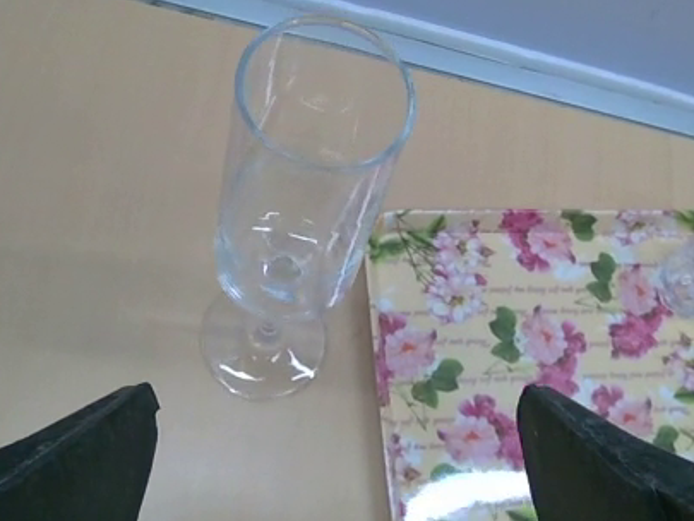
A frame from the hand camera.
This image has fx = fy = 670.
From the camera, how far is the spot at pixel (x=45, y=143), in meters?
about 0.421 meters
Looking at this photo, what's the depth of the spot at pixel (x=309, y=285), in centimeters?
about 26.3 centimeters
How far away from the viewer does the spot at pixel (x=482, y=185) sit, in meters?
about 0.463 meters
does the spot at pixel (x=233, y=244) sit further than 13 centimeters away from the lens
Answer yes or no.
yes
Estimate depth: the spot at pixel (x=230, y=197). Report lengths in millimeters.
about 239 millimeters
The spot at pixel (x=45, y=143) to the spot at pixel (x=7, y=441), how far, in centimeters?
about 18.1 centimeters
